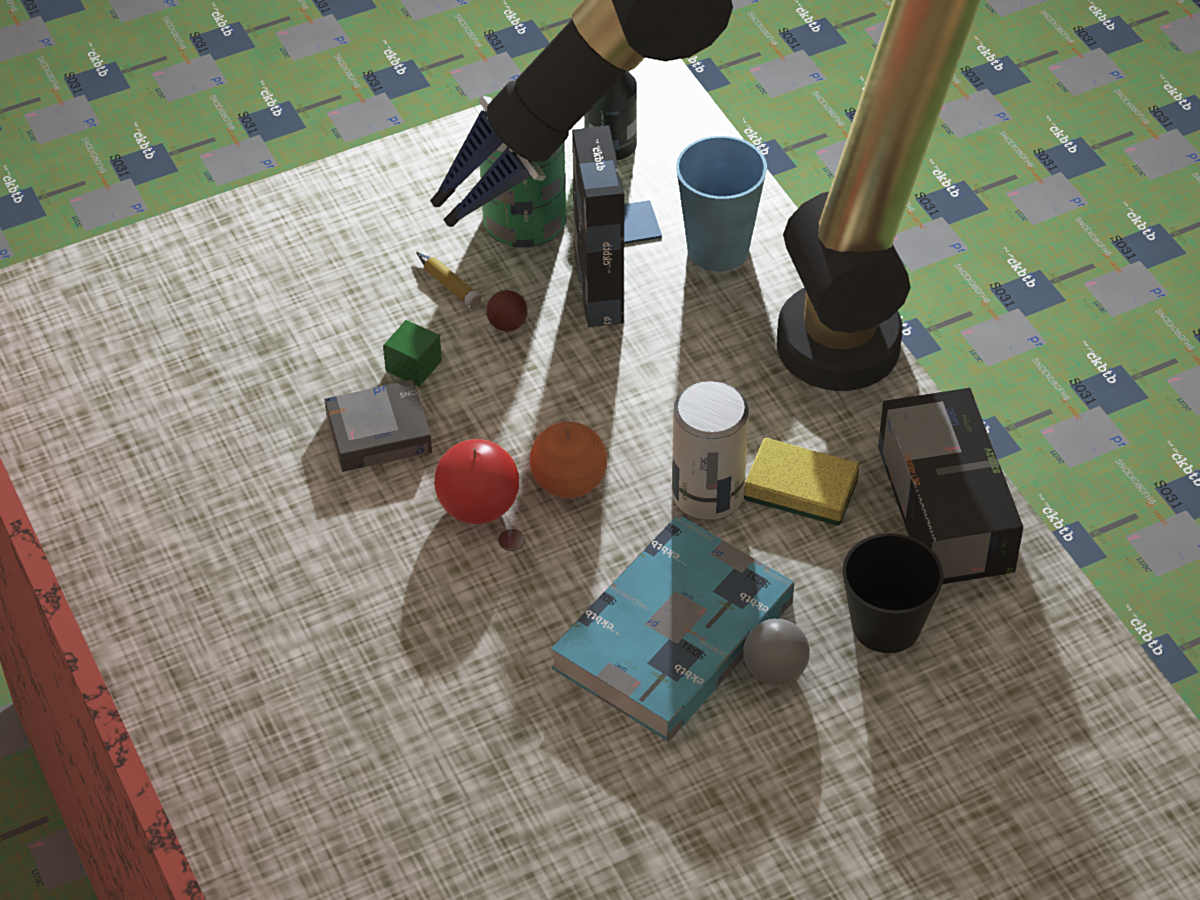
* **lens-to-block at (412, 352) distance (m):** 2.46
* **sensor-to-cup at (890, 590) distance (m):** 2.31
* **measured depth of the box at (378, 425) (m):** 2.42
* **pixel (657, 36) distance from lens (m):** 2.09
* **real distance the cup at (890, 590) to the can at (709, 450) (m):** 0.20
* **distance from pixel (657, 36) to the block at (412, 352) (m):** 0.49
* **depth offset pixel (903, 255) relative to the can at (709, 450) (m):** 1.26
